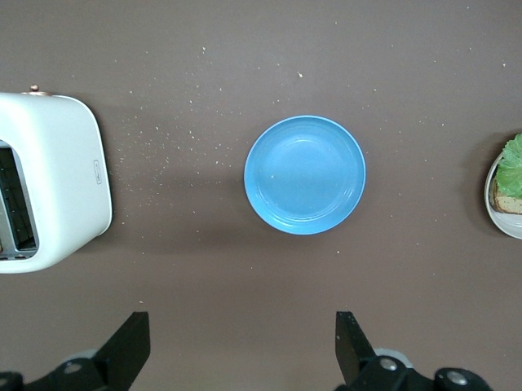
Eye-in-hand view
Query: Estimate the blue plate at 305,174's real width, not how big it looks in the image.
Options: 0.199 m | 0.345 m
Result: 0.199 m
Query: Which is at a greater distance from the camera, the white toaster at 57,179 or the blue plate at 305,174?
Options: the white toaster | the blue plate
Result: the blue plate
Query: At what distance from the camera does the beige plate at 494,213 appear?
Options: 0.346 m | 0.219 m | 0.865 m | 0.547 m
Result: 0.547 m
